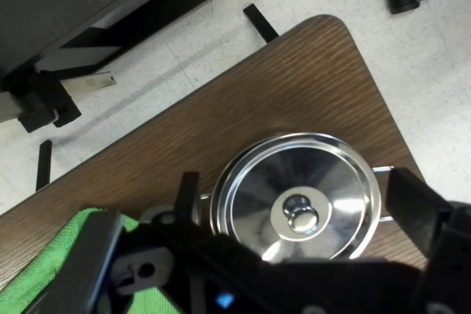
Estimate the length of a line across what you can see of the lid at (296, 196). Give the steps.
Physical size ≈ 10.5 cm
Edge pixels: (210, 201), (380, 192)
Size in pixels = √((380 - 210)² + (201 - 192)²) = 170 px
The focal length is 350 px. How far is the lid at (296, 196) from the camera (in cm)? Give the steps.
Distance = focal length × physical size / size in pixels = 350 × 10.5 / 170 = 21.6 cm
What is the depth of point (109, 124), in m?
0.96
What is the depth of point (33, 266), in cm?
24.9
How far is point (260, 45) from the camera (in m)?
0.90
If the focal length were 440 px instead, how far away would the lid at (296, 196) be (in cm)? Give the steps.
Distance = focal length × physical size / size in pixels = 440 × 10.5 / 170 = 27.2 cm
